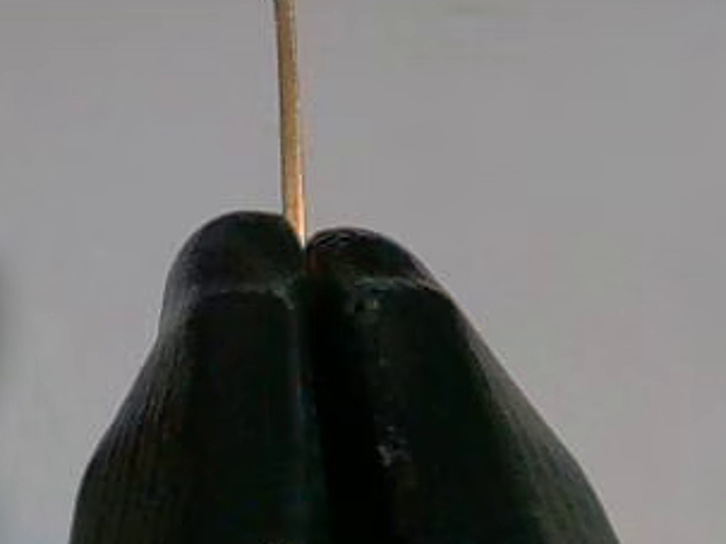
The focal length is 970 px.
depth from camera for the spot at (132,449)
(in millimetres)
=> Roughly 66 mm
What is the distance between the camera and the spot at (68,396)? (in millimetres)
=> Roughly 201 mm
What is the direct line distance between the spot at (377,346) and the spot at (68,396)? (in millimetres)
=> Roughly 145 mm
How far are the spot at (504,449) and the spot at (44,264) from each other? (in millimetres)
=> Roughly 185 mm
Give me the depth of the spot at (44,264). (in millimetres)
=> Roughly 229 mm
